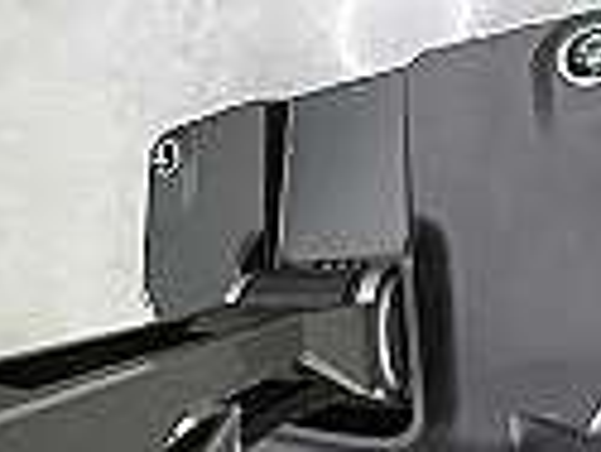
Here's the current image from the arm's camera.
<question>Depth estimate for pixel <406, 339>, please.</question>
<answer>around 39.4 cm</answer>
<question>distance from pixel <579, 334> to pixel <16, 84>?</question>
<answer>around 159.9 cm</answer>
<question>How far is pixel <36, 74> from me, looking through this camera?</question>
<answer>around 132.4 cm</answer>
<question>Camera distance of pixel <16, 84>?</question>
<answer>around 137.5 cm</answer>
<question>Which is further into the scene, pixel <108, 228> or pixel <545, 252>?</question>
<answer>pixel <108, 228></answer>
